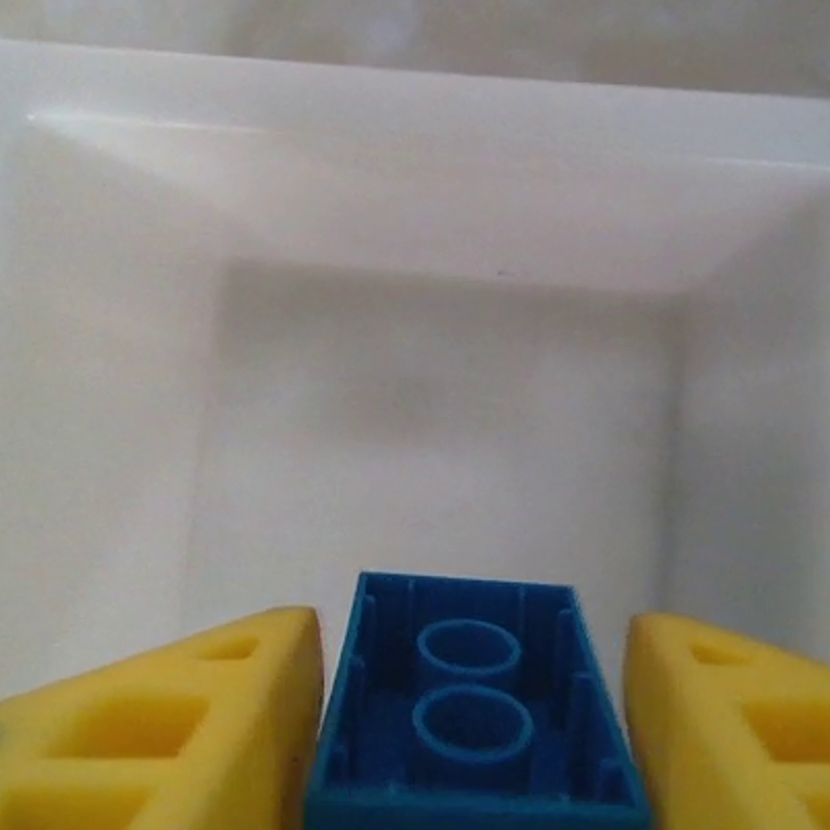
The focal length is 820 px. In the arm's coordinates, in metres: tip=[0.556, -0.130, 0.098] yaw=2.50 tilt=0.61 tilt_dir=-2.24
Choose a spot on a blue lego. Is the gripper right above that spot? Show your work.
Blue lego: at (469, 731)
Spot straight below the gripper: (474, 652)
Error right in the picture ~ -0.001 m
Error up in the picture ~ -0.006 m
Picture right, in the arm's axes = (cos(yaw), sin(yaw)) = (cos(2.50), sin(2.50)) = (-0.801, 0.598)
Picture up, in the arm's axes = (-sin(yaw), cos(yaw)) = (-0.598, -0.801)
Move = error right * picture right + error up * picture up = -0.001 * (-0.801, 0.598) + (-0.006) * (-0.598, -0.801) = (0.004, 0.004) m
New position = tip + move = (0.556, -0.130) + (0.004, 0.004) = (0.560, -0.126) m
Length of the move = sqrt(0.004**2 + 0.004**2) = 0.006 m
Lined up (within 0.02 m)? 0.006 < 0.02, so yes
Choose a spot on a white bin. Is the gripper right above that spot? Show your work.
White bin: at (271, 329)
Spot straight below the gripper: (474, 652)
Error right in the picture ~ -0.041 m
Error up in the picture ~ 0.052 m
Picture right, in the arm's axes = (cos(yaw), sin(yaw)) = (cos(2.50), sin(2.50)) = (-0.801, 0.598)
Picture up, in the arm's axes = (-sin(yaw), cos(yaw)) = (-0.598, -0.801)
Move = error right * picture right + error up * picture up = -0.041 * (-0.801, 0.598) + 0.052 * (-0.598, -0.801) = (0.002, -0.066) m
New position = tip + move = (0.556, -0.130) + (0.002, -0.066) = (0.558, -0.196) m
Length of the move = sqrt(0.002**2 + (-0.066)**2) = 0.066 m
Lined up (within 0.02 m)? 0.066 >= 0.02, so no
